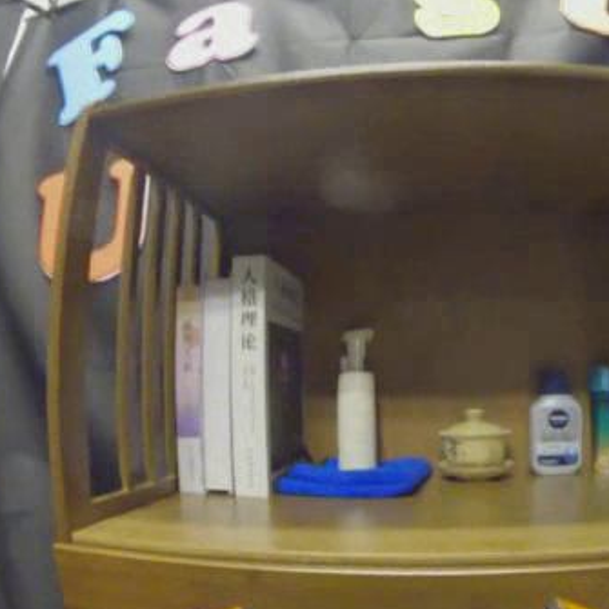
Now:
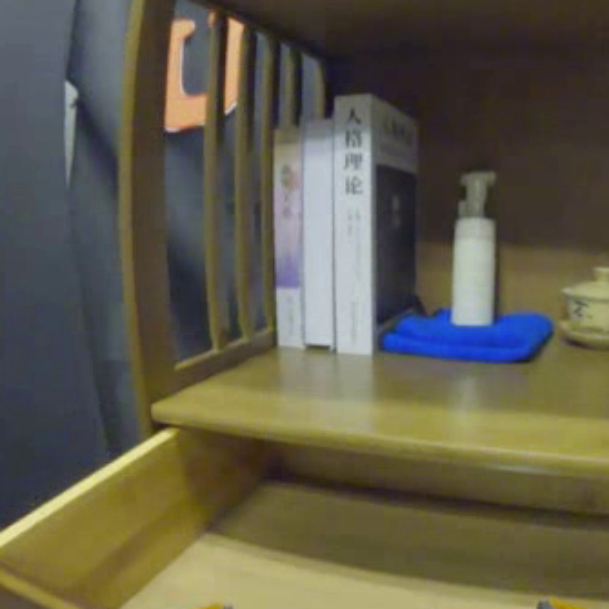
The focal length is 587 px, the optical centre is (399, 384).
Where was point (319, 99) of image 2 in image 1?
[215, 258]
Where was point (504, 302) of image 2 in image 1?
[385, 448]
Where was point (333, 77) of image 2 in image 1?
[227, 238]
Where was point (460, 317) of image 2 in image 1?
[346, 462]
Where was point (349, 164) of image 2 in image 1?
[245, 321]
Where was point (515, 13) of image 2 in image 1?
[389, 178]
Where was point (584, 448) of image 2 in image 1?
[470, 552]
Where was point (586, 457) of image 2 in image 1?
[473, 558]
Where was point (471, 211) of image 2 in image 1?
[352, 366]
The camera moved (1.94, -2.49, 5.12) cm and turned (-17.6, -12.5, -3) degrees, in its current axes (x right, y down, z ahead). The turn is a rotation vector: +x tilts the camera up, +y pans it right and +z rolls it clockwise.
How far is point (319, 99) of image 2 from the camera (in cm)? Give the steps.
Match in image 1: (215, 258)
Lens distortion: too large to triangulate
Estimated depth ≈ 56.6 cm
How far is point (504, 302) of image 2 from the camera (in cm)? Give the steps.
Match in image 1: (385, 448)
Lens distortion: too large to triangulate
Estimated depth ≈ 64.0 cm
